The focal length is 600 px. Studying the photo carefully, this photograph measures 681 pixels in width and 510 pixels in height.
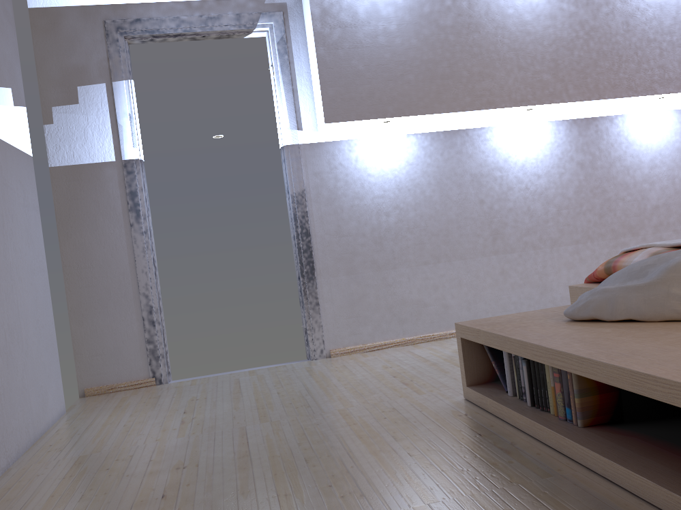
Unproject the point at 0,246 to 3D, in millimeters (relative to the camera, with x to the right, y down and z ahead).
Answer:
(-1381, -36, 2449)

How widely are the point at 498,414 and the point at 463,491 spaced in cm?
60

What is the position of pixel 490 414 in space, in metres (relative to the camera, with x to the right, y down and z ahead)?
(0.54, 0.57, 2.17)

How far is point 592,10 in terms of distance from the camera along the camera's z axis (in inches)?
149

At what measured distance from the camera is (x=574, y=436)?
1684mm

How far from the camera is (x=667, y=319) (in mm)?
1868

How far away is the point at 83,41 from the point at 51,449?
225 cm

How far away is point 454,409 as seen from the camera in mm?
2279

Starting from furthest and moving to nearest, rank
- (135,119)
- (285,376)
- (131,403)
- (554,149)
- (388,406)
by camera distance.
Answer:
(554,149) > (135,119) > (285,376) > (131,403) > (388,406)

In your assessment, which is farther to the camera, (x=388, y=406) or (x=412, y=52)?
(x=412, y=52)

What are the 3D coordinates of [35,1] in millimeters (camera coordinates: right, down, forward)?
(-1712, -1425, 3379)

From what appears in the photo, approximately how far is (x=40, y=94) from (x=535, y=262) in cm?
315

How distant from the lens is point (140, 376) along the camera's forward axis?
3.46m

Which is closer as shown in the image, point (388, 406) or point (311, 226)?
point (388, 406)

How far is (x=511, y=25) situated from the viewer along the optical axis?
3.69 m

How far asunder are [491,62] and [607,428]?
2.56 meters

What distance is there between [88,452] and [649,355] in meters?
1.98

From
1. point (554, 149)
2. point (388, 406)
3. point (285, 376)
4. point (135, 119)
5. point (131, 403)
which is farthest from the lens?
point (554, 149)

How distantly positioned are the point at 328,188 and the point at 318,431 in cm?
180

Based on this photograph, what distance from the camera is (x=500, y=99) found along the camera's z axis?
367 cm

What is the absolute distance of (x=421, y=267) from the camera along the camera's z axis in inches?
149

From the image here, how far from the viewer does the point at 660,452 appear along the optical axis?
1504 mm

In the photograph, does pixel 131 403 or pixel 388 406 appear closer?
pixel 388 406
